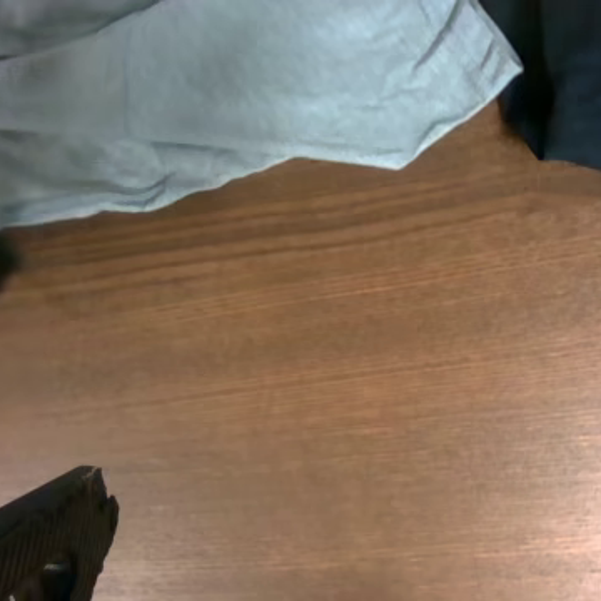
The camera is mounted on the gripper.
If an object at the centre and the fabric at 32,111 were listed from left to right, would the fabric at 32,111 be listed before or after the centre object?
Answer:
before
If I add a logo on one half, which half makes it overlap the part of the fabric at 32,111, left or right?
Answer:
left
